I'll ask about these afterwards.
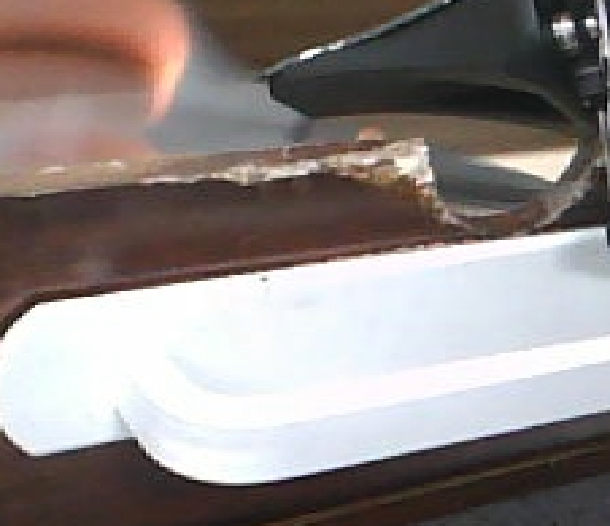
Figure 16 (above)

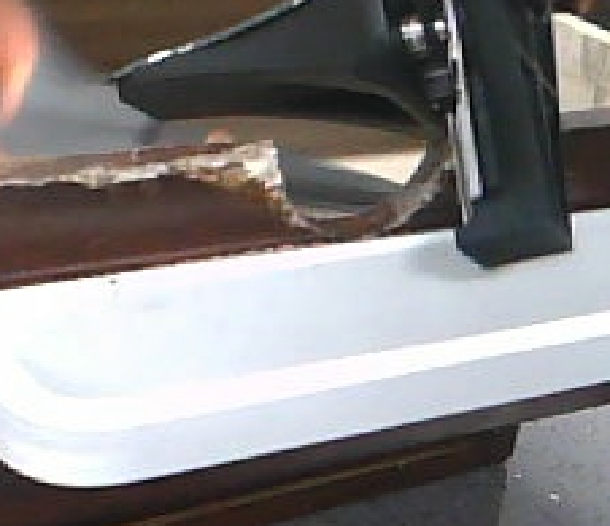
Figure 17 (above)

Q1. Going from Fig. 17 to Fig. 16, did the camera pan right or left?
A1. Left

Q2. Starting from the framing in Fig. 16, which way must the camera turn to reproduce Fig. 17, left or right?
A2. Right

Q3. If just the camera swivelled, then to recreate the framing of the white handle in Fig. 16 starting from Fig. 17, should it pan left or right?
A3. Left

